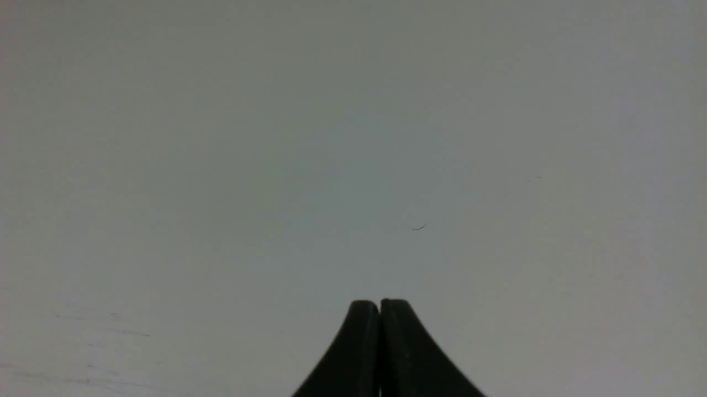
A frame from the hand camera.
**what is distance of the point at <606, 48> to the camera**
Around 29.7 in

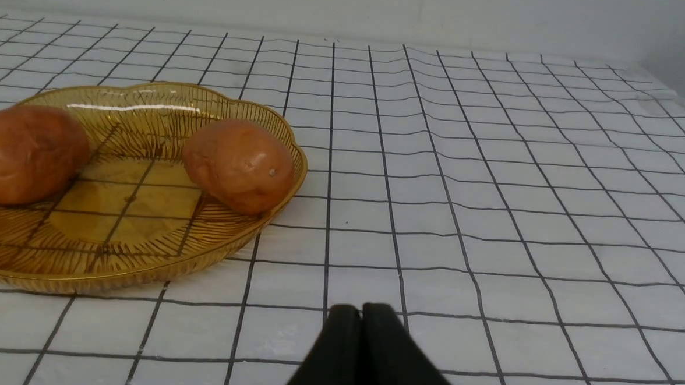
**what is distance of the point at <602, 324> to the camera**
Around 12.6 in

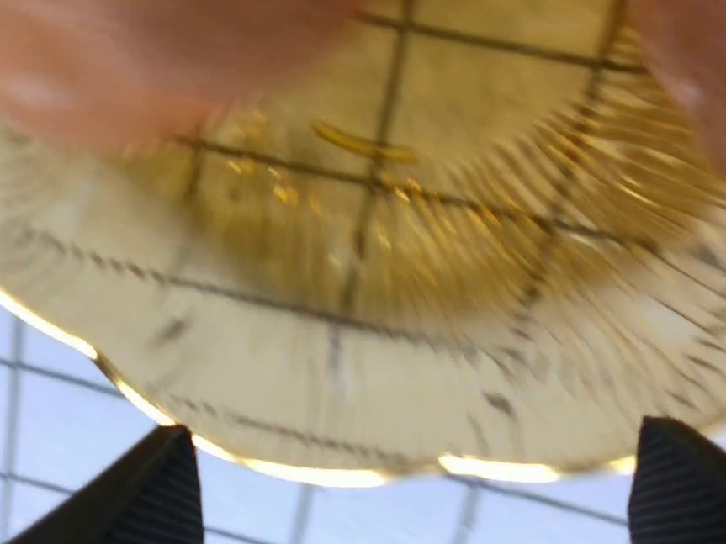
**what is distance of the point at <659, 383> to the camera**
Around 7.9 in

